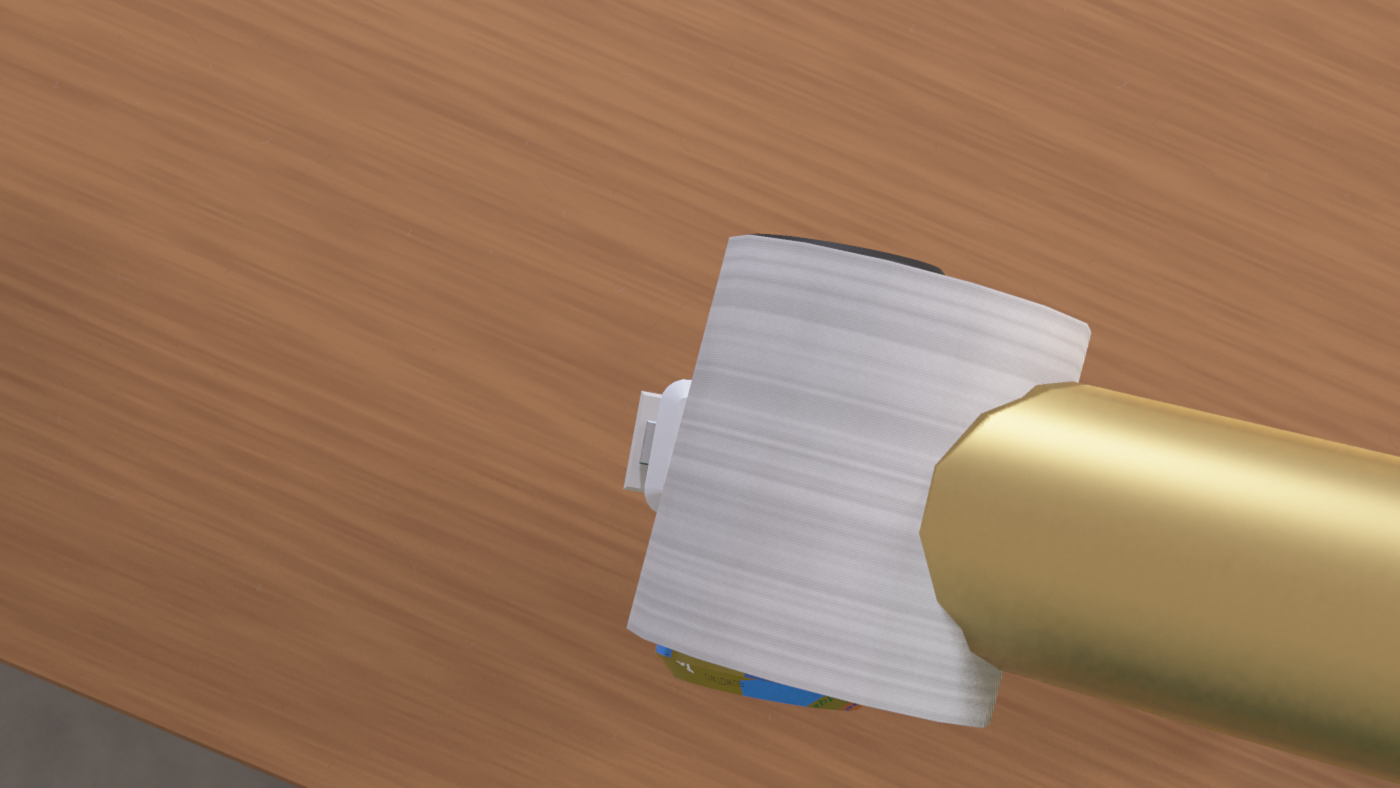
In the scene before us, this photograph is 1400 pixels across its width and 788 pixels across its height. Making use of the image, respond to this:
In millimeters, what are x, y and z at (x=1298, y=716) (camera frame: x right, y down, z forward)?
(115, 62, 475)

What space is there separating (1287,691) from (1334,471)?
4.4cm

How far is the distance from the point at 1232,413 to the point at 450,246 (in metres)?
0.33

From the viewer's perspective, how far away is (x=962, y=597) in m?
0.50

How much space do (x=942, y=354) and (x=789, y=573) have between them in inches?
2.11

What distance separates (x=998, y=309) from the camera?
503 millimetres

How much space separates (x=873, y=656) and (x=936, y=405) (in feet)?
0.17

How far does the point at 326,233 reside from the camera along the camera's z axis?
1039mm

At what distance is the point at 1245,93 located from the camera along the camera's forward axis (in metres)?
1.04

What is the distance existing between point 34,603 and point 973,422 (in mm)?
632

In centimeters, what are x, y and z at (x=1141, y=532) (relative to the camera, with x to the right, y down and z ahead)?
(8.6, 2.7, 48.1)

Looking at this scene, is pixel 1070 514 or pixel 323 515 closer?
pixel 1070 514

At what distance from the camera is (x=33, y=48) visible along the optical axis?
40.96 inches

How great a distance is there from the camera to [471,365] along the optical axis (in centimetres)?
103.8

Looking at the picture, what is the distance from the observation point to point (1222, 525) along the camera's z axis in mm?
476

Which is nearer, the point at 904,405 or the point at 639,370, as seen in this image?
the point at 904,405

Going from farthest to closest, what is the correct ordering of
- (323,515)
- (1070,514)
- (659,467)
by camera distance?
(323,515)
(659,467)
(1070,514)

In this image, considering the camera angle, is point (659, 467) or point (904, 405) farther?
point (659, 467)

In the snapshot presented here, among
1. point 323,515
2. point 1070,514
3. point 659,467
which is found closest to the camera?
point 1070,514

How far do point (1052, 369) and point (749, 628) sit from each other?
83mm

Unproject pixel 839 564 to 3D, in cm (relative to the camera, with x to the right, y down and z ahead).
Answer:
(2.8, 3.4, 49.8)

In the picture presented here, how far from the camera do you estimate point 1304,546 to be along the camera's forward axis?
1.541 ft

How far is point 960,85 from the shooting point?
3.416 feet
